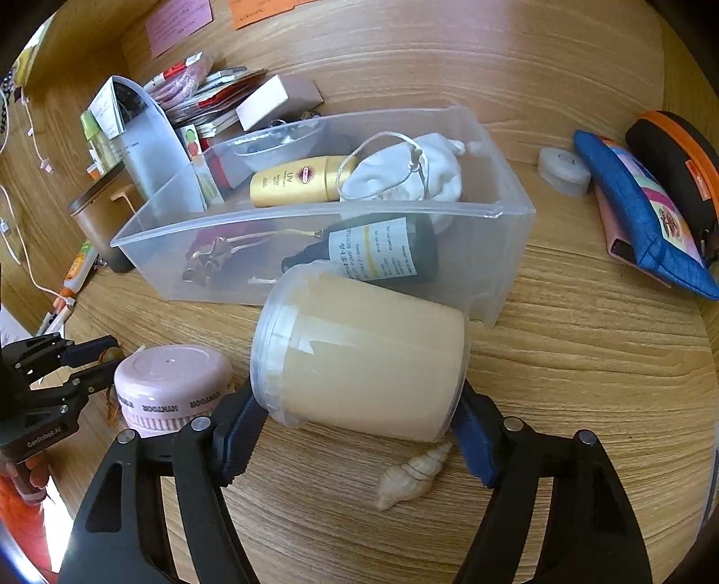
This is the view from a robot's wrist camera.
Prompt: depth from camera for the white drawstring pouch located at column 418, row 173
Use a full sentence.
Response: Along the camera's viewing axis, the white drawstring pouch located at column 418, row 173 is 153 mm out.

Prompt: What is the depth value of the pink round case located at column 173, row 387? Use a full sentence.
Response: The pink round case located at column 173, row 387 lies at roughly 87 mm from the camera.

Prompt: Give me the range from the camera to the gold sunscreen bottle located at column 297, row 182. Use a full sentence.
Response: The gold sunscreen bottle located at column 297, row 182 has a depth from the camera of 224 mm.

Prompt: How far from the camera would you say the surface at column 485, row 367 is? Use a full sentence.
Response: The estimated depth of the surface at column 485, row 367 from the camera is 128 mm.

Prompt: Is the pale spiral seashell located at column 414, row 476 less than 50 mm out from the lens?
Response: No

